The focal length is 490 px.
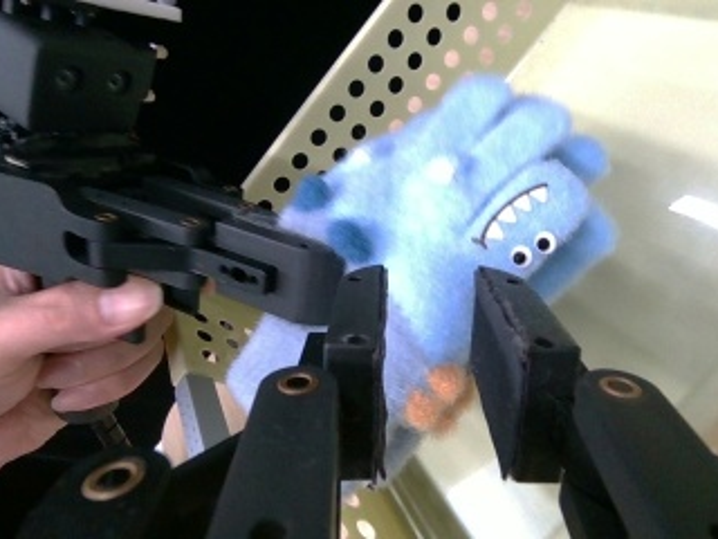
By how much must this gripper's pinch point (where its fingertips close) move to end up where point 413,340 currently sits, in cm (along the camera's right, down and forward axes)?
(0.1, 1.0, 1.9)

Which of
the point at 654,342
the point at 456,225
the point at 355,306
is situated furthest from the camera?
the point at 654,342

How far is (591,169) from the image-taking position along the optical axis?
13.7 centimetres

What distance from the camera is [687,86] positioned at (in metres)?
0.196

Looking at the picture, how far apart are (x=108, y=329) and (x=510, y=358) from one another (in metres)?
0.136

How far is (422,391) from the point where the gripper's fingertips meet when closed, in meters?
0.031

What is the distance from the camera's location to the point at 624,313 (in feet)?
0.584

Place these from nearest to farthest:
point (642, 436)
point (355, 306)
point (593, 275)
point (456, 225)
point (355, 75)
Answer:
point (642, 436), point (355, 306), point (456, 225), point (593, 275), point (355, 75)

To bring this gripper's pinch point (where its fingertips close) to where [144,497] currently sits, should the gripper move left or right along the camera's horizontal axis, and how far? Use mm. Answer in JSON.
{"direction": "left", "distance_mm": 37}

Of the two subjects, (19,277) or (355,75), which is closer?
(19,277)

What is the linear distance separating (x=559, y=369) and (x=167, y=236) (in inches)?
4.59

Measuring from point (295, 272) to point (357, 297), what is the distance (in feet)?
0.165

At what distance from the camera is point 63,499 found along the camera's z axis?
0.053 metres

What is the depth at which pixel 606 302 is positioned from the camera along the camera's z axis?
7.24 inches

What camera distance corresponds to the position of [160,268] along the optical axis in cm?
14.3

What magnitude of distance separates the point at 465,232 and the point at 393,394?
48 mm

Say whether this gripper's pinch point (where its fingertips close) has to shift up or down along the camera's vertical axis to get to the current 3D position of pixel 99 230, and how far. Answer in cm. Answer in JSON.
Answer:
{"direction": "up", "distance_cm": 2.0}

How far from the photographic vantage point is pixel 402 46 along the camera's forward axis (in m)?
0.235

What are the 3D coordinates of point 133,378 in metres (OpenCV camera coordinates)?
(-0.097, 0.047, 0.214)

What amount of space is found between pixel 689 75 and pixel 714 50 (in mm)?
13

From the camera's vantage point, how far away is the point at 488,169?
131mm

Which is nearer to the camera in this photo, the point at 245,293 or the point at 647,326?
the point at 245,293

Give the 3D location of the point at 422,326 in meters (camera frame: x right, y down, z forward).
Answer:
(0.017, 0.015, 0.131)

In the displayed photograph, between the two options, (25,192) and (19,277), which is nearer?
(25,192)

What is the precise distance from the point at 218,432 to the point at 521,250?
5.43 inches

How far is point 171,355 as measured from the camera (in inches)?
8.76

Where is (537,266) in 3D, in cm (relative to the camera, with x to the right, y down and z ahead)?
(4.7, -0.1, 12.6)
